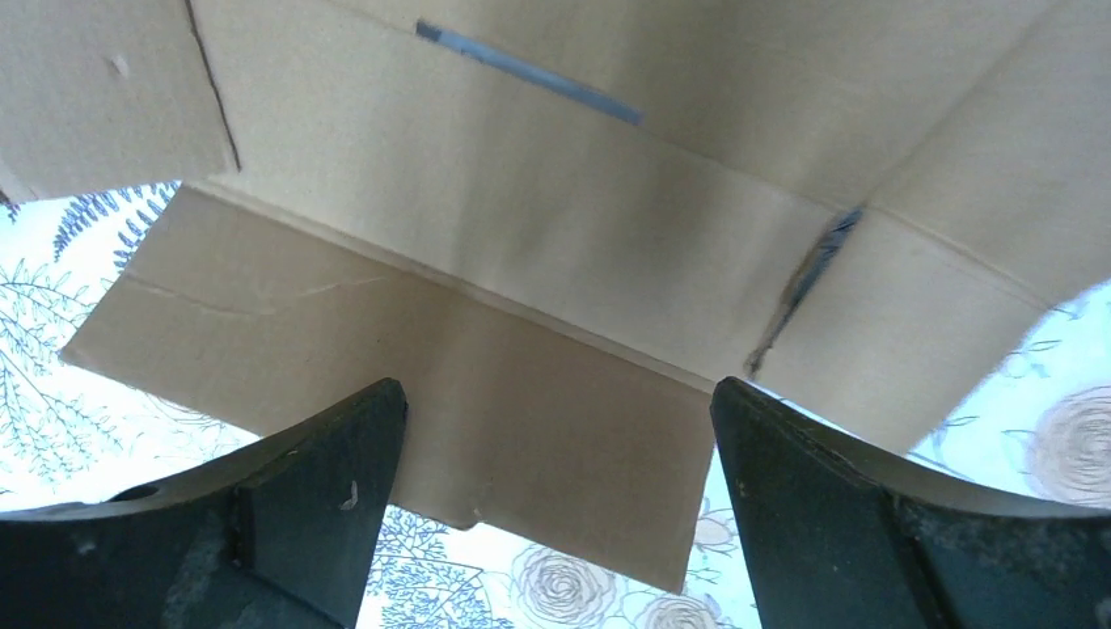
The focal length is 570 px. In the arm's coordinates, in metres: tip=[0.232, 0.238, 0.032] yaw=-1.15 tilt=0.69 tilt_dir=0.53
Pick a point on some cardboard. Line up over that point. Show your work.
Cardboard: at (561, 439)
Spot straight below the gripper: (563, 372)
Gap right in the image ≈ 0.000 m
Gap up in the image ≈ -0.017 m
Image right, in the arm's axes = (cos(yaw), sin(yaw)) = (cos(-1.15), sin(-1.15)) = (0.408, -0.913)
Image up, in the arm's axes = (-sin(yaw), cos(yaw)) = (0.913, 0.408)
Move = gap right · image right + gap up · image up = 0.000 · (0.408, -0.913) + (-0.017) · (0.913, 0.408) = (-0.016, -0.007) m
Target = tip + move = (0.232, 0.238) + (-0.016, -0.007) = (0.216, 0.231) m
Length of the move = √((-0.016)² + (-0.007)²) = 0.017 m
Lined up before moving (within 0.02 m)? 0.017 < 0.02, so yes
